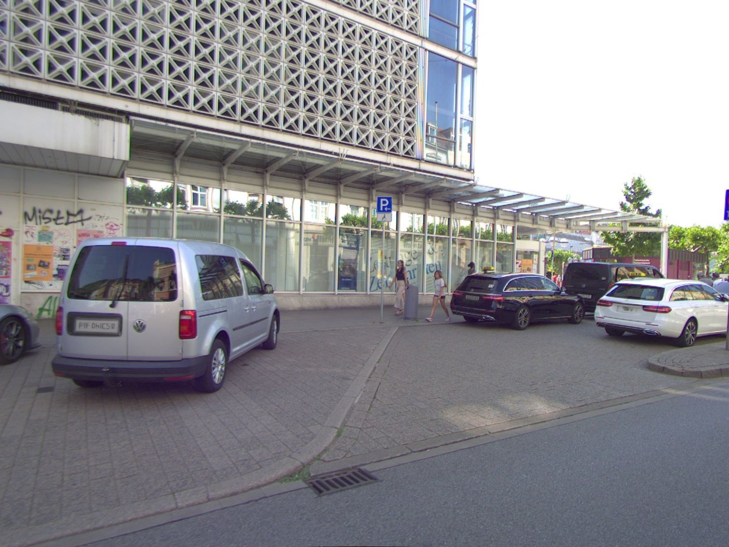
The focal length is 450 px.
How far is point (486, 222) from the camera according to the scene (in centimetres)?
1948

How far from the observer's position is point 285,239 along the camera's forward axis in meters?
15.7

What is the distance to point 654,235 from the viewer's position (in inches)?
987

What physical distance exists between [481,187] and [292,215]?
7045 millimetres

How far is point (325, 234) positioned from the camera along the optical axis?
1654cm

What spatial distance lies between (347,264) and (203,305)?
35.5 feet

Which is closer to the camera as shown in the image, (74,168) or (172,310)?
(172,310)

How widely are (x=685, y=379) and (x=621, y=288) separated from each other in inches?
154

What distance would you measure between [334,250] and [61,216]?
775 cm

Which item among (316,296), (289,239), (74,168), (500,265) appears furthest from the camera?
(500,265)

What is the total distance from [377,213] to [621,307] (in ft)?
20.8

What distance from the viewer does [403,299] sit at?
13.0m

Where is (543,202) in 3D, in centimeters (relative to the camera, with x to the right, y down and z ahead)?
(753, -289, 1891)

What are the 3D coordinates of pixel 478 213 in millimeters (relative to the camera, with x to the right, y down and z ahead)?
(4844, -2466, 19158)

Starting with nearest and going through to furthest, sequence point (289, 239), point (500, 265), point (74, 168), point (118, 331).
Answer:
point (118, 331) → point (74, 168) → point (289, 239) → point (500, 265)

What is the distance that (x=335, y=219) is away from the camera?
15.3m

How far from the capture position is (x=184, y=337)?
4874 mm

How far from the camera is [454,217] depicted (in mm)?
18561

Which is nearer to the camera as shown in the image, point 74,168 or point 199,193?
point 74,168

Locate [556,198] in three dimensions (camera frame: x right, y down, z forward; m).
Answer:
(7.87, -2.96, 18.44)

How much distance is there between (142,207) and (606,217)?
68.9 feet

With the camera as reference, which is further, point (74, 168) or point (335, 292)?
point (335, 292)

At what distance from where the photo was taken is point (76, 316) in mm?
4813
